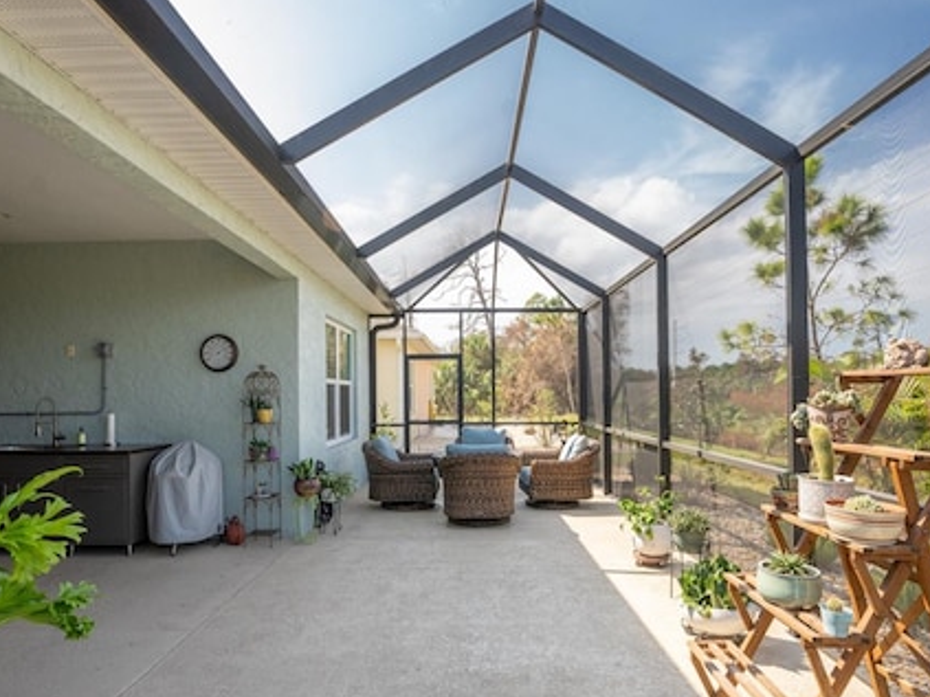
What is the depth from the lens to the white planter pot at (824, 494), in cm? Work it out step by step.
Edge pixels: (797, 492), (855, 492)
Actual size parallel to the image plane ≈ 21.6 cm
Size in pixels = 855 − 797 = 58 px
Focal length ≈ 620 px
Distance = focal length × actual size ÷ size in pixels = 620 × 21.6 ÷ 58 = 230.9 cm
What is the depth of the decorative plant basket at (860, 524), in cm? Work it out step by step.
Edge pixels: (824, 511), (905, 531)
Actual size parallel to the image plane ≈ 27.1 cm
Size in pixels = √((905 − 824)² + (531 − 511)²) = 83 px
Distance = focal length × actual size ÷ size in pixels = 620 × 27.1 ÷ 83 = 202.4 cm
